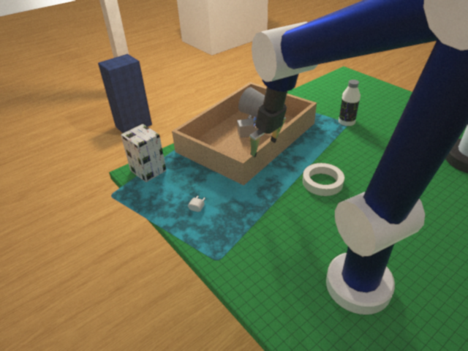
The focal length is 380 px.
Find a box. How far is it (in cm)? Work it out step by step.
Position in the image: (144, 152)
Edges: (138, 127), (151, 178)
Size in pixels = √((151 - 138)² + (178 - 127)²) = 53 px
True size ≈ 14.4 cm
Distance from the camera = focal length × true size / size in pixels = 380 × 14.4 / 53 = 103.2 cm
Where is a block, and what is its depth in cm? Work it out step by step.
Position in the image: (246, 127)
Edges: (245, 119), (248, 136)
Size in pixels = √((248 - 245)² + (136 - 119)²) = 17 px
True size ≈ 5.4 cm
Distance from the camera = focal length × true size / size in pixels = 380 × 5.4 / 17 = 120.7 cm
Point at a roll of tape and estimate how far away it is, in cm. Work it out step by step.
Position in the image: (320, 187)
Edges: (303, 176), (343, 182)
Size in pixels = √((343 - 303)² + (182 - 176)²) = 40 px
True size ≈ 10.2 cm
Distance from the camera = focal length × true size / size in pixels = 380 × 10.2 / 40 = 96.9 cm
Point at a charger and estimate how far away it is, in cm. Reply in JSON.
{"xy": [196, 204], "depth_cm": 93.7}
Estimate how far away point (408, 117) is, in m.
0.470
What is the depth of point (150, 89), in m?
2.800
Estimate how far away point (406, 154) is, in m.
0.493
